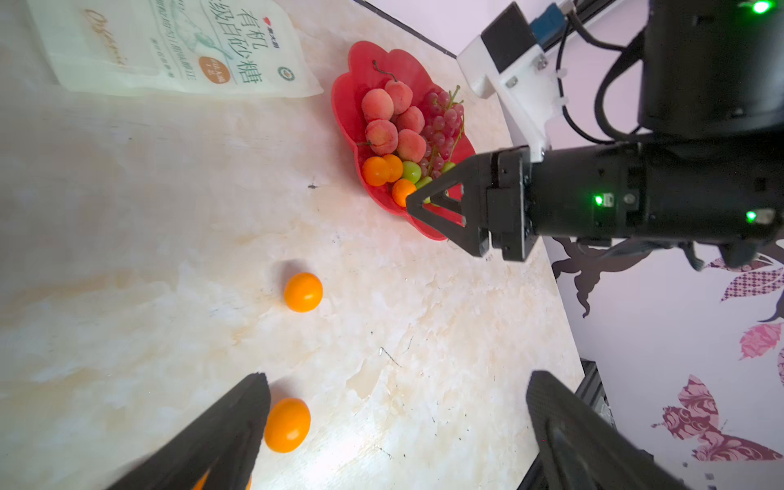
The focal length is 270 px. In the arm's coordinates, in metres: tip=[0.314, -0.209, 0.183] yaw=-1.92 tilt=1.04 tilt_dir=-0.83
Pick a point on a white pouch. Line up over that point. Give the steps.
White pouch: at (132, 46)
Going straight down, the gripper lands at: (258, 374)
Gap right in the image ≈ -0.133 m
Gap up in the image ≈ 0.211 m
Image right, in the arm's axes = (cos(yaw), sin(yaw)) = (cos(-1.92), sin(-1.92)) = (-0.342, -0.940)
Image up, in the arm's axes = (-sin(yaw), cos(yaw)) = (0.940, -0.342)
Move = gap right · image right + gap up · image up = -0.133 · (-0.342, -0.940) + 0.211 · (0.940, -0.342) = (0.244, 0.053) m
Target = tip + move = (0.314, -0.209) + (0.244, 0.053) = (0.558, -0.156) m
Distance to move = √(0.244² + 0.053²) = 0.250 m
Lined up before moving (within 0.02 m)? 0.250 ≥ 0.02, so no
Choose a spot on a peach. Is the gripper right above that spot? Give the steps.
Peach: at (377, 101)
Going straight down, the gripper lands at: (258, 374)
Gap right in the image ≈ 0.074 m
Gap up in the image ≈ 0.284 m
Image right, in the arm's axes = (cos(yaw), sin(yaw)) = (cos(-1.92), sin(-1.92)) = (-0.342, -0.940)
Image up, in the arm's axes = (-sin(yaw), cos(yaw)) = (0.940, -0.342)
Move = gap right · image right + gap up · image up = 0.074 · (-0.342, -0.940) + 0.284 · (0.940, -0.342) = (0.242, -0.167) m
Target = tip + move = (0.314, -0.209) + (0.242, -0.167) = (0.556, -0.376) m
Distance to move = √(0.242² + (-0.167)²) = 0.294 m
Lined up (within 0.02 m)? 0.294 ≥ 0.02, so no
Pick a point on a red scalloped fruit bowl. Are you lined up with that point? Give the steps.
Red scalloped fruit bowl: at (363, 79)
Going straight down, the gripper lands at: (258, 374)
Gap right in the image ≈ 0.059 m
Gap up in the image ≈ 0.315 m
Image right, in the arm's axes = (cos(yaw), sin(yaw)) = (cos(-1.92), sin(-1.92)) = (-0.342, -0.940)
Image up, in the arm's axes = (-sin(yaw), cos(yaw)) = (0.940, -0.342)
Move = gap right · image right + gap up · image up = 0.059 · (-0.342, -0.940) + 0.315 · (0.940, -0.342) = (0.276, -0.163) m
Target = tip + move = (0.314, -0.209) + (0.276, -0.163) = (0.590, -0.372) m
Distance to move = √(0.276² + (-0.163)²) = 0.321 m
Lined up (within 0.02 m)? 0.321 ≥ 0.02, so no
